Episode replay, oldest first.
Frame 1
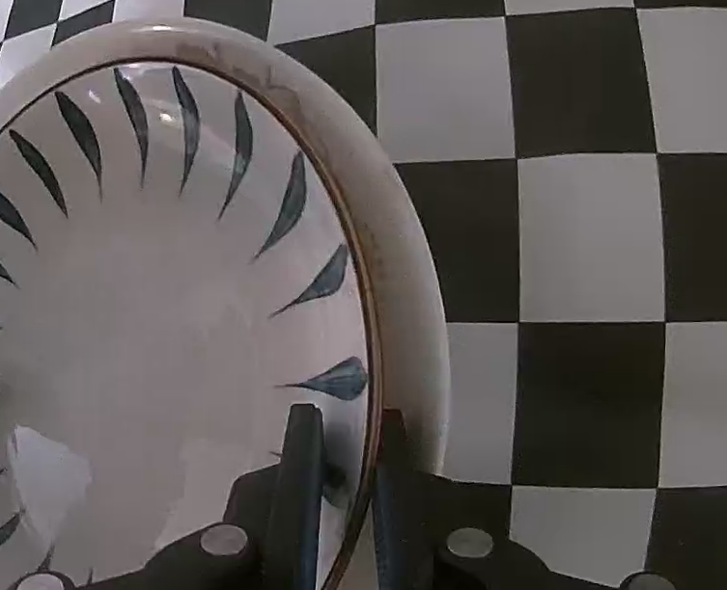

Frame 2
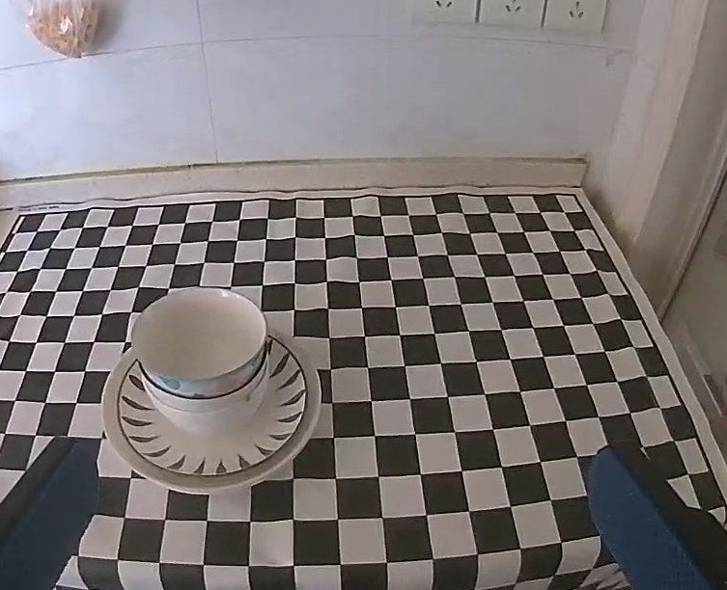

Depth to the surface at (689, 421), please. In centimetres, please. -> 58.9 cm.
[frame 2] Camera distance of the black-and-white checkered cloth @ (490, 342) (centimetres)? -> 67.3 cm.
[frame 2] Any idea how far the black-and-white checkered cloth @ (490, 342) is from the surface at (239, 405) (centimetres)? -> 30.8 cm.
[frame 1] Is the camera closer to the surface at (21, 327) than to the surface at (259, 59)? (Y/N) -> N.
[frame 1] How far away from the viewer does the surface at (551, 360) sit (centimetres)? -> 15.1 cm.
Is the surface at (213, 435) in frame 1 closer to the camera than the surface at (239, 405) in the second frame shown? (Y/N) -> Y.
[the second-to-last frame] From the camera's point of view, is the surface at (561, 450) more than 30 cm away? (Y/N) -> N.
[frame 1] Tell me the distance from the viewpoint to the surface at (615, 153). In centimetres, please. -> 14.6 cm.
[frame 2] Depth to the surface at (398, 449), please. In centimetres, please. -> 56.9 cm.
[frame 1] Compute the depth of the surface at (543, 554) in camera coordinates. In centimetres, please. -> 14.8 cm.
